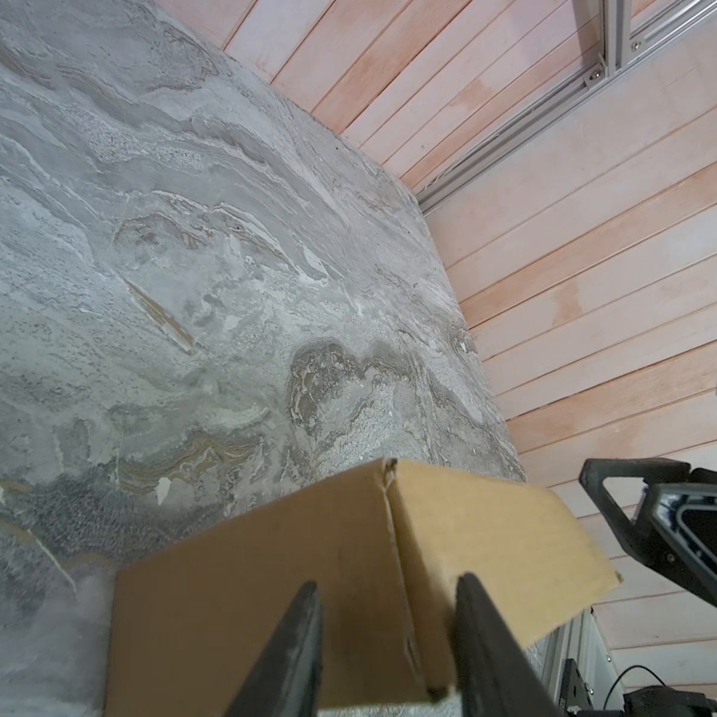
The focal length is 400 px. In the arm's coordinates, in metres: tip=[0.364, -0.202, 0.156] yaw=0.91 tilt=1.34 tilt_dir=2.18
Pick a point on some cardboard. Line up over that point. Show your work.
Cardboard: pixel (260, 590)
Going straight down, the gripper lands at: (389, 594)
Offset right in the picture ≈ -0.005 m
Offset up in the picture ≈ 0.008 m
Picture right, in the arm's axes = (cos(yaw), sin(yaw)) = (cos(0.91), sin(0.91)) = (0.614, 0.790)
Picture up, in the arm's axes = (-sin(yaw), cos(yaw)) = (-0.790, 0.614)
Move = offset right * picture right + offset up * picture up = -0.005 * (0.614, 0.790) + 0.008 * (-0.790, 0.614) = (-0.009, 0.001) m
Goal = tip + move = (0.364, -0.202) + (-0.009, 0.001) = (0.355, -0.201) m
Distance to move = sqrt((-0.009)^2 + 0.001^2) = 0.009 m
Lined up before the move (within 0.02 m)? 0.009 < 0.02, so yes
